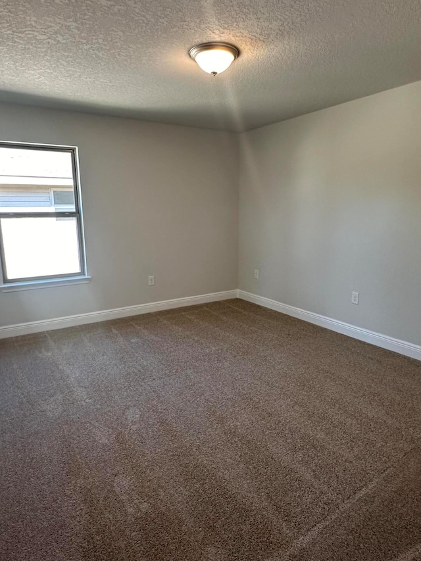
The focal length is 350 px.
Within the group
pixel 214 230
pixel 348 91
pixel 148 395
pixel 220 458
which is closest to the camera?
pixel 220 458

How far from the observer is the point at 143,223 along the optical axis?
4277 mm

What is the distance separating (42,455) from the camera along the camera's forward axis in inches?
76.7

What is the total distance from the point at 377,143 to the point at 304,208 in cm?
103

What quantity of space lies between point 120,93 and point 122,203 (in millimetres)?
1304

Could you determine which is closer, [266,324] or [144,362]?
[144,362]

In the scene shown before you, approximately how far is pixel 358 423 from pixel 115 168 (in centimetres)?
349

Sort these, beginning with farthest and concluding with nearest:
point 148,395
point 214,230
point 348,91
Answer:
point 214,230, point 348,91, point 148,395

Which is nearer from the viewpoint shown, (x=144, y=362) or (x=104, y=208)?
(x=144, y=362)

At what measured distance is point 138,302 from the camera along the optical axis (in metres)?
4.43

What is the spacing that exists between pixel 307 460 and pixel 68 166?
3.62 meters

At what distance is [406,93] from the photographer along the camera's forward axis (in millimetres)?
2924

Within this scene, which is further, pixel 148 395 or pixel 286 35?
pixel 148 395

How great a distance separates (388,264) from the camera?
325cm

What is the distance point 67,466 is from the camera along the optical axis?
1.87 meters

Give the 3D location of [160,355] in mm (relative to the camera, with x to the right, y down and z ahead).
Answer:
(-469, 699, 3236)

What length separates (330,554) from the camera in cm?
139

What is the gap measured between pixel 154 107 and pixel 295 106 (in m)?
1.42

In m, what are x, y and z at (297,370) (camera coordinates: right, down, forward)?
(0.73, 0.76, 2.93)

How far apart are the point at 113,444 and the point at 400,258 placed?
9.18 ft

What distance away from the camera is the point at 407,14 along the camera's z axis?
5.87ft

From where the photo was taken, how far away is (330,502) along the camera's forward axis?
1.62 metres

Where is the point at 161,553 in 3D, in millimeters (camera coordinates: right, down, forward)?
(-196, 1093, 1391)
